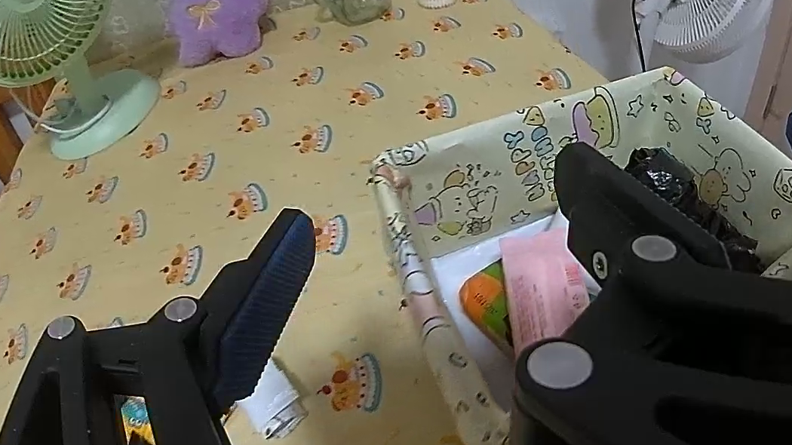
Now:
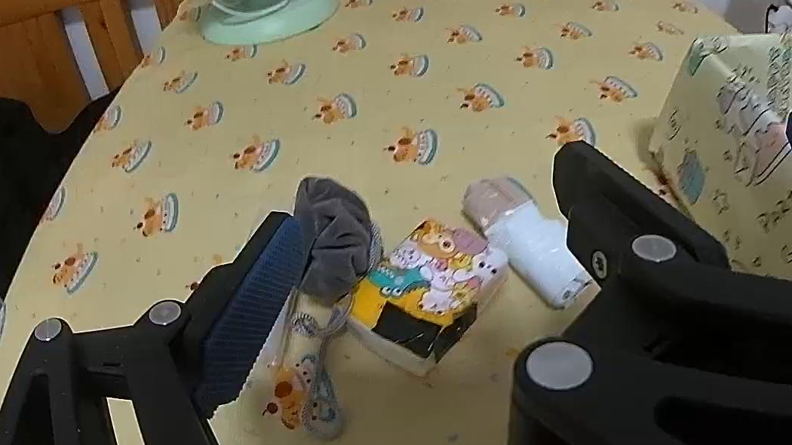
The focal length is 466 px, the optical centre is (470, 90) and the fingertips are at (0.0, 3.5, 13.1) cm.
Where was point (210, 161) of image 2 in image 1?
[46, 290]
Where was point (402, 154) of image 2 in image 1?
[173, 275]
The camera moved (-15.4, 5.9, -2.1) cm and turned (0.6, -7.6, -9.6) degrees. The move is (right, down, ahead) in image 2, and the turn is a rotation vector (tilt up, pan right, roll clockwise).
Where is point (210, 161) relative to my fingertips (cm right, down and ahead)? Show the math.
In image 1: (46, 290)
Lens distortion: too large to triangulate
Depth ≈ 30.3 cm
Right of the camera ≈ -19.2 cm
Down from the camera ≈ 5.2 cm
From the fingertips = (right, down, depth) − fingertips = (-19.2, 5.2, 30.3) − (0.0, 3.5, 13.1) = (-19.2, 1.7, 17.2) cm
Is that point where the fingertips would close? no
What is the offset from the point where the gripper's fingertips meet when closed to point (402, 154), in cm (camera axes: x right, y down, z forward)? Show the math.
In image 1: (173, 275)
Lens distortion: too large to triangulate
Depth ≈ 31.9 cm
Right of the camera = (x − centre x) × depth / focal length = (402 − 470) × 31.9 / 466 = -4.7 cm
Down from the camera = (y − centre y) × depth / focal length = (154 − 90) × 31.9 / 466 = 4.4 cm
From the fingertips = (right, down, depth) − fingertips = (-4.7, 4.4, 31.9) − (0.0, 3.5, 13.1) = (-4.7, 0.9, 18.8) cm
Is that point where the fingertips would close? no
